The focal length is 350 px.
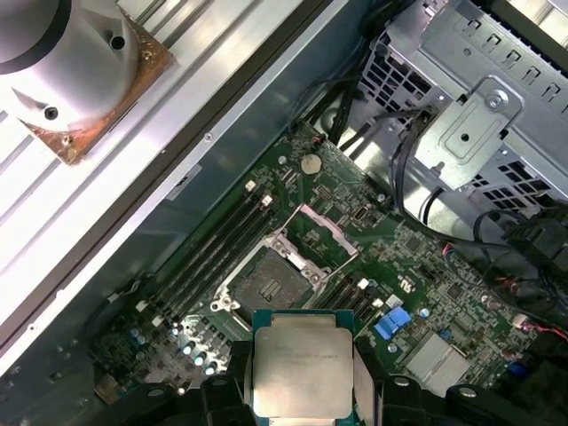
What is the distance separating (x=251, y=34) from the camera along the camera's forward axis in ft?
1.20

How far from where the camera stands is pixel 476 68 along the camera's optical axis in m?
0.26

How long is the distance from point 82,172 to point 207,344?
0.21 metres

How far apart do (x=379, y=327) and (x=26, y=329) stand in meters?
0.27

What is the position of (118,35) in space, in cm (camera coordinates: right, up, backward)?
(-15.6, 17.3, -33.1)

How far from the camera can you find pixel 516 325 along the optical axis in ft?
1.06

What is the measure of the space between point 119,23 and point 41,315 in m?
0.28

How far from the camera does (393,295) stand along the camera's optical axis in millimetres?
328

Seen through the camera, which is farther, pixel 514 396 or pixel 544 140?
pixel 514 396

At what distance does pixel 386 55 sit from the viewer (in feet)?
0.91

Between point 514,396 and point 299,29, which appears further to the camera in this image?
point 514,396

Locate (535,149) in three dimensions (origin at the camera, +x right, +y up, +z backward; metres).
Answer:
(0.186, 0.049, -0.256)

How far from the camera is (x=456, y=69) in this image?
10.26 inches

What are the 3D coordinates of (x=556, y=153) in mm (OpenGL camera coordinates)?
(201, 46, -254)

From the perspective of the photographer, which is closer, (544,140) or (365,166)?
(544,140)

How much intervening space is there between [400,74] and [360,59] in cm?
5.2

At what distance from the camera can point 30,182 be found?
0.35 meters

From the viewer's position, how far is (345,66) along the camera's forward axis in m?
0.34

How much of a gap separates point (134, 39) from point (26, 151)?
0.523ft

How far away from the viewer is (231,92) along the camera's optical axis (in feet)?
0.62

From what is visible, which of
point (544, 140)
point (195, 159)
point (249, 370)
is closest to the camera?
point (249, 370)

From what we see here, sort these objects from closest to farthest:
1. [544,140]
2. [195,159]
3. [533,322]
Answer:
[195,159] < [544,140] < [533,322]

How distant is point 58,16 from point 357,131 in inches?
10.70
